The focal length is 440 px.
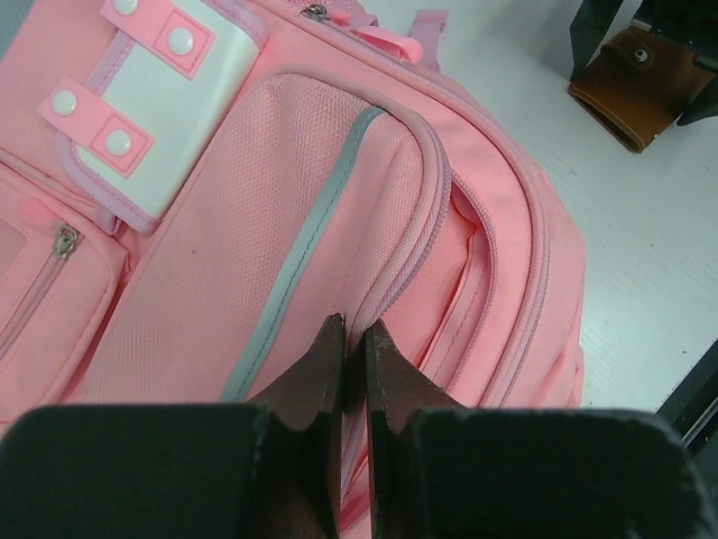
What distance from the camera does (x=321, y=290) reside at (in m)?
0.152

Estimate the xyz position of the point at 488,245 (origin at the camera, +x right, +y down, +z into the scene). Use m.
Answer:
(0.048, -0.013, 0.158)

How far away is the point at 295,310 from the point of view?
0.505 feet

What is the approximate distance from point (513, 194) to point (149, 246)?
154 mm

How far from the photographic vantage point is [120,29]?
18.5cm

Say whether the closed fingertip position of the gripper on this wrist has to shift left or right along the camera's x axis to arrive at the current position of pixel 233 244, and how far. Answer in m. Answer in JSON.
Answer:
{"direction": "left", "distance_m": 0.047}

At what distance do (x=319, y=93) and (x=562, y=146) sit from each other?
0.246m

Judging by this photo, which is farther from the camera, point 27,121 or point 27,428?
point 27,121

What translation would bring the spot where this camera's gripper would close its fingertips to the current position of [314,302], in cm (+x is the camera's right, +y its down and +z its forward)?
(-1.3, -1.0, 0.3)

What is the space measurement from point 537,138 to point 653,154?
0.316 ft

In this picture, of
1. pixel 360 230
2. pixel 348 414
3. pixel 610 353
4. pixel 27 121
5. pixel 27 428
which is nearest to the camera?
pixel 27 428

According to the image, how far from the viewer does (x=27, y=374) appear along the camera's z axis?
19.1cm

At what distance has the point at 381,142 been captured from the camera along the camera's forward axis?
14.7cm

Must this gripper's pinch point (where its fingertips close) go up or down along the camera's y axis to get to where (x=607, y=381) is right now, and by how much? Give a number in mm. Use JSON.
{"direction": "down", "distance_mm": 58}

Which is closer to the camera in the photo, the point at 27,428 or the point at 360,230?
the point at 27,428

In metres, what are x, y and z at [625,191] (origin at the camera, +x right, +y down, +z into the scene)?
(0.211, -0.071, 0.334)

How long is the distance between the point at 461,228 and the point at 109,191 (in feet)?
0.488

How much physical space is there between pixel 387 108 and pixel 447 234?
5.0 centimetres

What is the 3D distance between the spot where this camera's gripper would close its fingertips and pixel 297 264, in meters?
0.030

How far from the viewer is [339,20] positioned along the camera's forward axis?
208mm

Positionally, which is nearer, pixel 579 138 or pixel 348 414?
pixel 348 414

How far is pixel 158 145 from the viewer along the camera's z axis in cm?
18.7

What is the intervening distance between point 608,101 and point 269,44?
0.267m

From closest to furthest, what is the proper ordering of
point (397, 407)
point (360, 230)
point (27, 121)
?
point (397, 407), point (360, 230), point (27, 121)

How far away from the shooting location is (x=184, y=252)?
184 mm

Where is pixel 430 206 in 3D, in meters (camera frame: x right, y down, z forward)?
(0.023, -0.024, 0.136)

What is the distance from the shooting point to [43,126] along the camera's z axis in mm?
188
